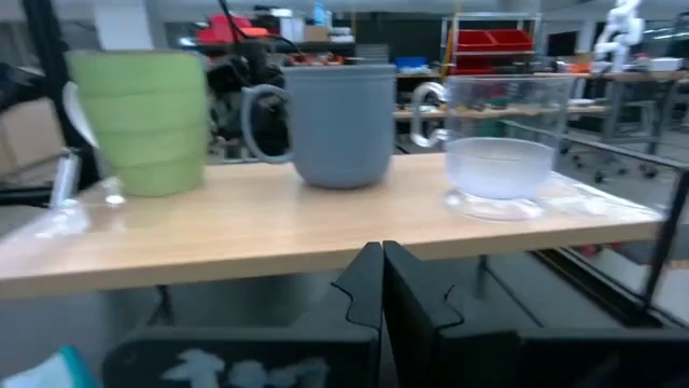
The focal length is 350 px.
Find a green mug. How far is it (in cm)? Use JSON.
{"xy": [135, 104], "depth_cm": 24.1}
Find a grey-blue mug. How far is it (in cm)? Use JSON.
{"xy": [338, 97], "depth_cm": 24.3}
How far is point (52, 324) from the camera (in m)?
0.37
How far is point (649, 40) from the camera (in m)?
3.12
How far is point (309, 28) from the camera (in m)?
2.28
